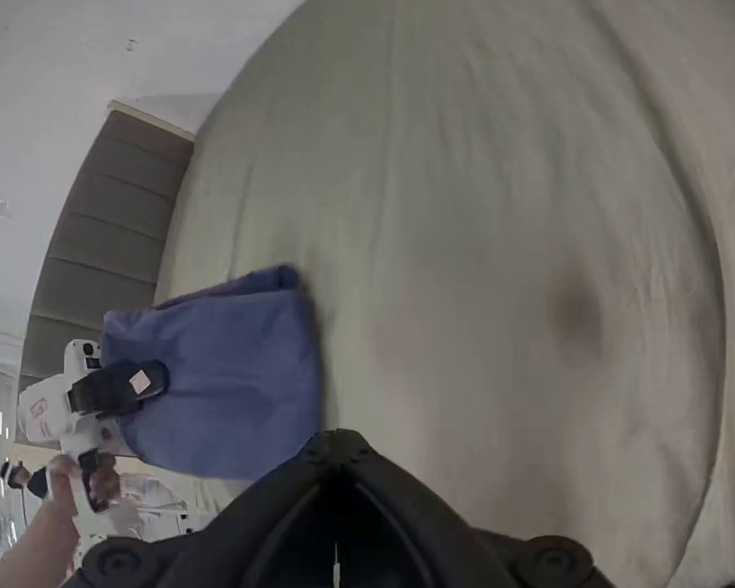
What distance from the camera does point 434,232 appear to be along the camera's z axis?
21.2 cm

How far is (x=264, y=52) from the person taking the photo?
27.23 inches

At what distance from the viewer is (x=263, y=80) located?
591 millimetres

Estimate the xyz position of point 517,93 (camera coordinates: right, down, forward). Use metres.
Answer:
(0.113, -0.145, 0.186)

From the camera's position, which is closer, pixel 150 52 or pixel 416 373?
pixel 416 373

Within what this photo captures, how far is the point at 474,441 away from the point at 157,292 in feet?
2.864

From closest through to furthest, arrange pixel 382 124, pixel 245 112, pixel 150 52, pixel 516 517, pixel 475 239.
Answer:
pixel 516 517 → pixel 475 239 → pixel 382 124 → pixel 245 112 → pixel 150 52

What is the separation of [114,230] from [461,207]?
954 mm

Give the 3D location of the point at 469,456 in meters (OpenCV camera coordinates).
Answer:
(0.060, 0.091, 0.159)

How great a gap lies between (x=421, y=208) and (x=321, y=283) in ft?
0.360

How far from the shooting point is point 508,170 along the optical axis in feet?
0.602

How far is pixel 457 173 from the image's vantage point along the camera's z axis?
20.9 centimetres

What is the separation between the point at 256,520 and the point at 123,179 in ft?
3.632

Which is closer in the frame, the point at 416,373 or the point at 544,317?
the point at 544,317

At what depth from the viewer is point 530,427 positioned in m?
0.143

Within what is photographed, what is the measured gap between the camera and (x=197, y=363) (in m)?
0.259

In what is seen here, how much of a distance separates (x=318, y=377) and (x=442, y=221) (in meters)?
0.151

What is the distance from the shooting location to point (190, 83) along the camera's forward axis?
2.721 ft

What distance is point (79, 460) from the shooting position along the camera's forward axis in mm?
214

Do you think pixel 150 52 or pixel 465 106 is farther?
pixel 150 52

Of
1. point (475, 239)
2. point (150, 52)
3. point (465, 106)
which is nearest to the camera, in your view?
point (475, 239)

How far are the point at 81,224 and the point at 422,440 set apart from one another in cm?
99.8

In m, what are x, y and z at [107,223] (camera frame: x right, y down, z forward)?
(-0.753, -0.219, 0.694)
